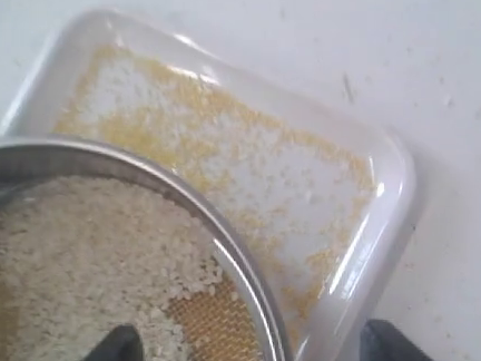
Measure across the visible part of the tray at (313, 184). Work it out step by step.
Real size ≈ 20.6 cm
Edge pixels: (76, 18), (373, 304)
Apparent size = sqrt((373 - 76)^2 + (304 - 18)^2) = 412 px
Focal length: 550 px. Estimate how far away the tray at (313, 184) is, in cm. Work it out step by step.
Depth = focal length * real size / apparent size = 550 * 20.6 / 412 = 27.5 cm
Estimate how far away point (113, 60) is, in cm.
28.1
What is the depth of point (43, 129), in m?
0.278
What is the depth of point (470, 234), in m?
0.246
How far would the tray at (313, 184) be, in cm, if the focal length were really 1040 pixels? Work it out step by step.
Depth = focal length * real size / apparent size = 1040 * 20.6 / 412 = 52.0 cm
